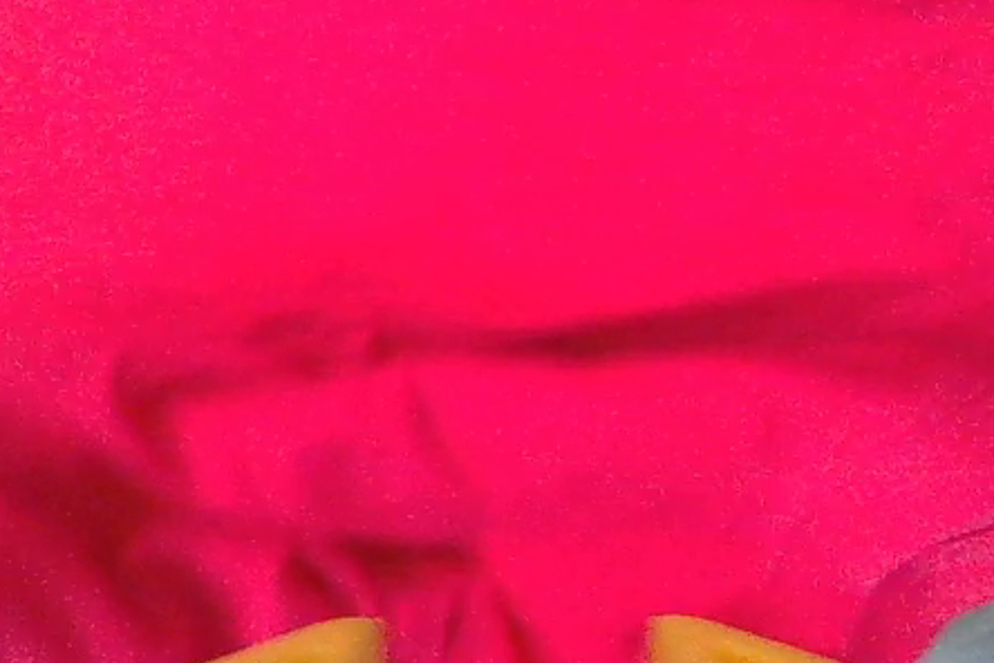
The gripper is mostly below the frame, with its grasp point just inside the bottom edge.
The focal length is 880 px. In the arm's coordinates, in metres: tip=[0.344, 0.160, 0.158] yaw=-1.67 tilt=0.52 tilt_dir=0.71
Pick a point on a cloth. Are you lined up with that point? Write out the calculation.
Cloth: pixel (509, 229)
Spot straight below the gripper: (719, 423)
Offset right in the image ≈ -0.054 m
Offset up in the image ≈ 0.047 m
Image right, in the arm's axes = (cos(yaw), sin(yaw)) = (cos(-1.67), sin(-1.67)) = (-0.099, -0.995)
Image up, in the arm's axes = (-sin(yaw), cos(yaw)) = (0.995, -0.099)
Move = offset right · image right + offset up · image up = -0.054 · (-0.099, -0.995) + 0.047 · (0.995, -0.099) = (0.052, 0.049) m
Target = tip + move = (0.344, 0.160) + (0.052, 0.049) = (0.396, 0.209) m
Length of the move = √(0.052² + 0.049²) = 0.071 m
Lined up (within 0.02 m)? 0.071 ≥ 0.02, so no
